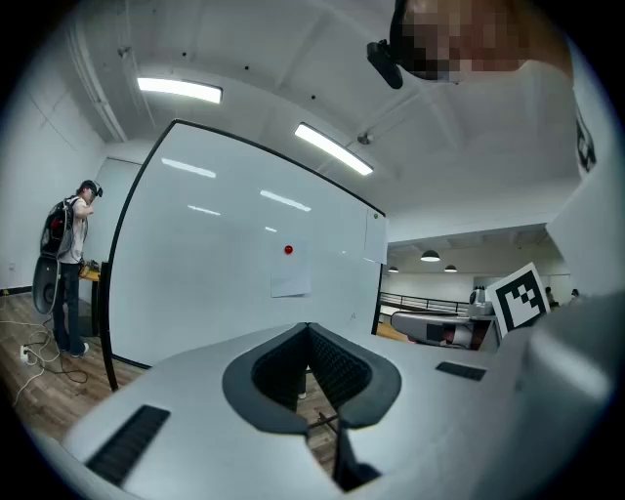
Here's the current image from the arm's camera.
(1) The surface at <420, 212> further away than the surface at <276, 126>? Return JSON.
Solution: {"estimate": true}
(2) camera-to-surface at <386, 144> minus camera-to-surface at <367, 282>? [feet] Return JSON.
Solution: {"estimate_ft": 3.4}
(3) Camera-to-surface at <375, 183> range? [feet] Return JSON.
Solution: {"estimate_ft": 9.2}
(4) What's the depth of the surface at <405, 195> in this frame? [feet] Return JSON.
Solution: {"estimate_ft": 8.6}
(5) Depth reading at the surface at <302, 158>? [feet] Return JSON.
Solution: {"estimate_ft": 8.2}
